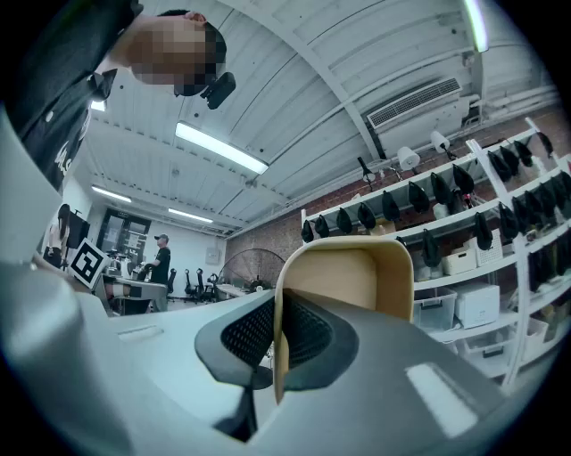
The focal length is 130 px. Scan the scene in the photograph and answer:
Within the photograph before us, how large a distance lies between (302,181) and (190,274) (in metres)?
4.84

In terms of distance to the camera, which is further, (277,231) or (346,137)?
(277,231)

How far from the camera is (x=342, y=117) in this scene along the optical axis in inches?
51.68

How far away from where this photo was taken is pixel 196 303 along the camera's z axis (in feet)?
11.60

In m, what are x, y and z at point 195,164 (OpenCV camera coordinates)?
(-1.416, -0.969, 1.832)

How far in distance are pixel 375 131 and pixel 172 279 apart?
19.831 feet

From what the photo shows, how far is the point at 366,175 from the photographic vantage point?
4.199ft

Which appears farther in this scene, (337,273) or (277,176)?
(277,176)

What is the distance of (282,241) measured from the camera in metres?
2.89

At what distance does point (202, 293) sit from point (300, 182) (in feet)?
12.59

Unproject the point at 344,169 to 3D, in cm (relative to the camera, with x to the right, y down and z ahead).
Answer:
(106.6, -97.0, 216.2)

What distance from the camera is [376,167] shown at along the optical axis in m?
1.57

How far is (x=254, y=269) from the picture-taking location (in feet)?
4.35

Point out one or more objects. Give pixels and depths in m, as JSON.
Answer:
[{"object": "container", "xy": [347, 285], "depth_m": 0.133}]

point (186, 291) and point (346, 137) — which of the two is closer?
point (346, 137)

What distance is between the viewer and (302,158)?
1989 millimetres

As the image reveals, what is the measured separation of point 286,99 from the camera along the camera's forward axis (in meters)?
1.15

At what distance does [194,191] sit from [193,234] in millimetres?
2457
